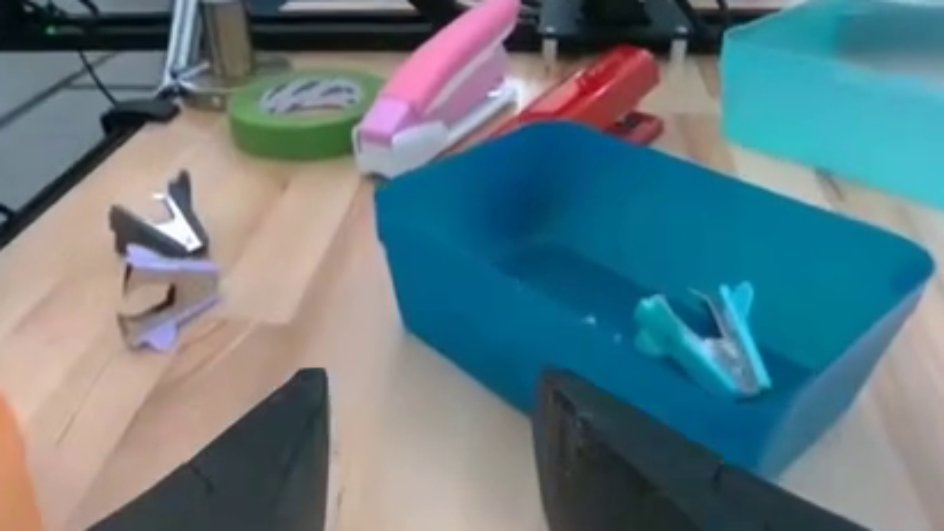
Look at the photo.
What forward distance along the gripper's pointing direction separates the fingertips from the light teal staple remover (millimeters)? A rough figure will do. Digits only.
150
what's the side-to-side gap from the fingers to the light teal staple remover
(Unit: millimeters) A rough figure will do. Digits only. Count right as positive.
120
